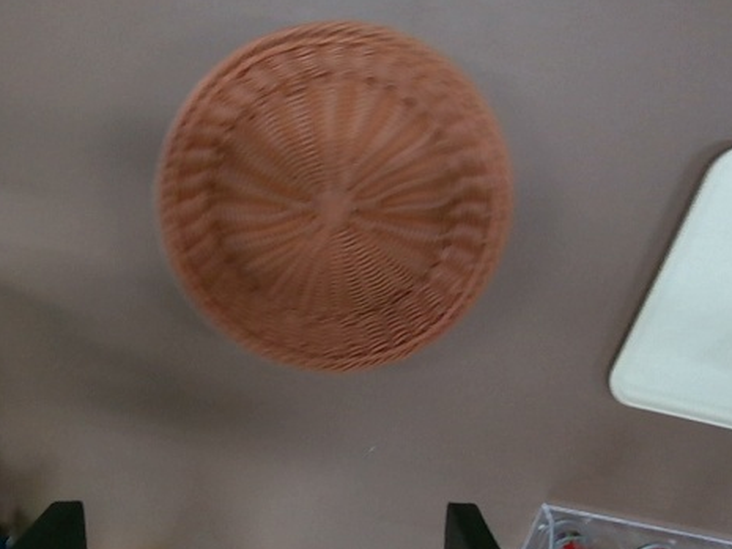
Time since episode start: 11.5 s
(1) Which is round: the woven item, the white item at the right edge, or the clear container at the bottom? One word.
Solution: Woven
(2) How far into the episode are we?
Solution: 11.5 s in
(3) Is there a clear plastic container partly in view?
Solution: Yes, part of one shows at the bottom right.
(4) What's the depth to the basket located at (334,216)?
Solution: about 557 millimeters
(5) Tell me the distance from the camera to the spot at pixel (263,255).
Solution: about 565 millimeters
(6) I want to know how far the tray located at (721,310) is from the camera.
Solution: about 605 millimeters
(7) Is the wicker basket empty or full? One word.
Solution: Empty
